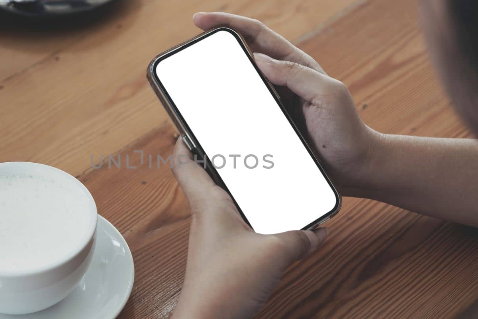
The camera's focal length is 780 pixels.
Operator: I need the length of the smartphone.
Robot: 16.8 centimetres
Operator: How far away from the viewer does the white ceramic coffee cup sit?
Robot: 46.3 centimetres
Operator: I'm wondering whether the smartphone is less wide than 10 centimetres. Return a boolean.
Robot: true
Operator: How much is the distance from the smartphone at x=243, y=132 to the white ceramic coffee cup at x=11, y=280?
Robot: 21.3 centimetres
